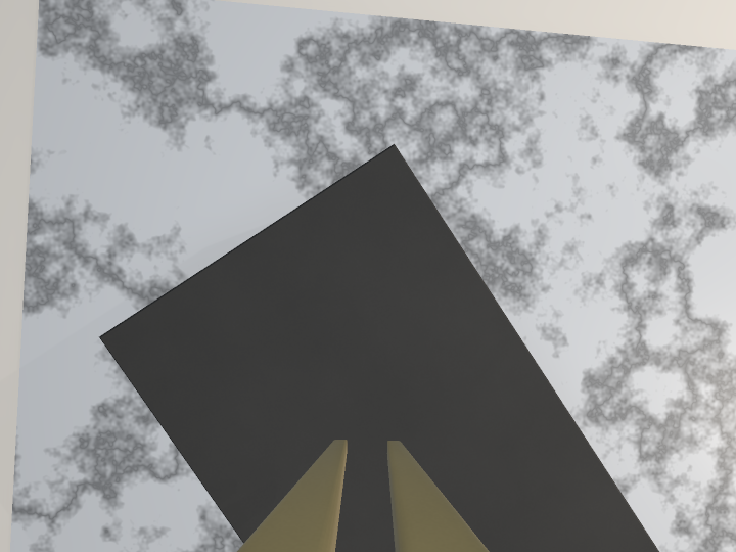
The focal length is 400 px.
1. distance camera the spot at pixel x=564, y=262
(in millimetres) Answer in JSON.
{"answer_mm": 232}
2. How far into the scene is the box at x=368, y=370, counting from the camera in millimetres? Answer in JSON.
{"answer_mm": 161}
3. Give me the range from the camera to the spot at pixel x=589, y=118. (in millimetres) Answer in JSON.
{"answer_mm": 232}
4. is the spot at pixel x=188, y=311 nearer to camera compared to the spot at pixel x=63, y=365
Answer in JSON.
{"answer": true}
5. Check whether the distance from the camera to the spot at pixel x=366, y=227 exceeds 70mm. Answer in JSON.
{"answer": true}
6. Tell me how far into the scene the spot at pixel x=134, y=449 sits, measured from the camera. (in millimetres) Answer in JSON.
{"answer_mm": 222}
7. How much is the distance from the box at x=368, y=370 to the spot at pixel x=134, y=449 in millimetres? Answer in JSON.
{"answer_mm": 154}
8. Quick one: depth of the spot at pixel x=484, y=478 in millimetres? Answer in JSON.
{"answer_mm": 164}
